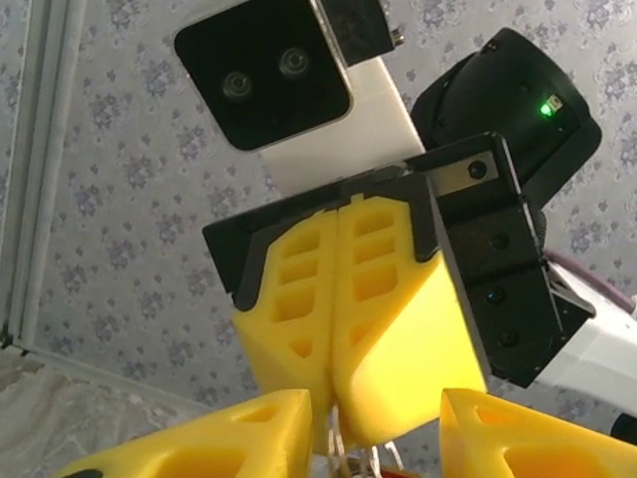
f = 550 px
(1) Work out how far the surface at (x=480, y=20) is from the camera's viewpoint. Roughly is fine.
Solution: It's about 60 cm away.
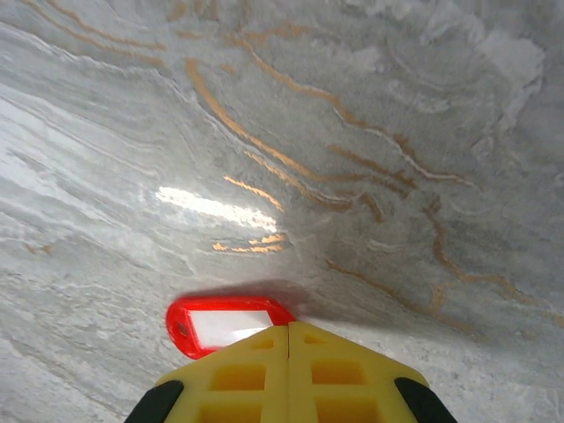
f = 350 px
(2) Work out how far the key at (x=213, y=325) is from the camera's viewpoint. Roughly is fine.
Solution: It's about 11 cm away.
